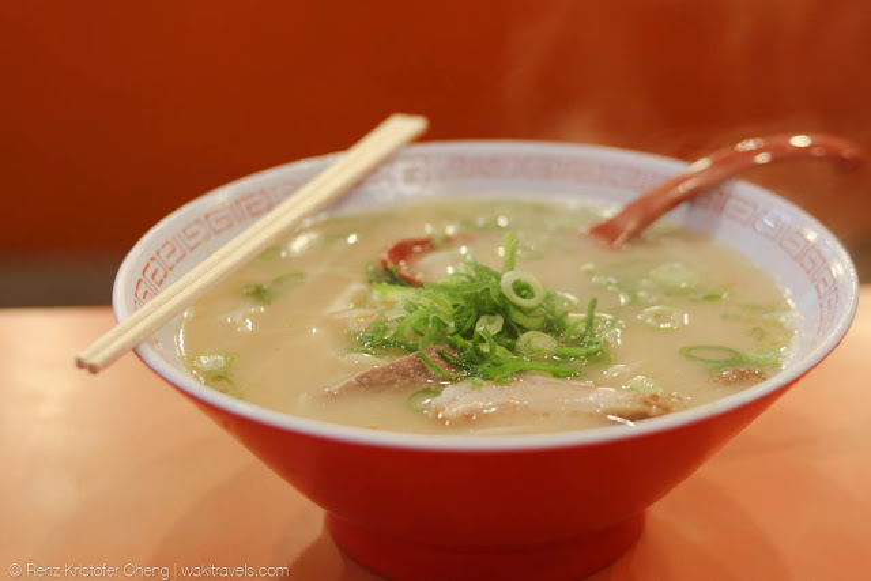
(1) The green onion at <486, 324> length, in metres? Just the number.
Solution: 0.068
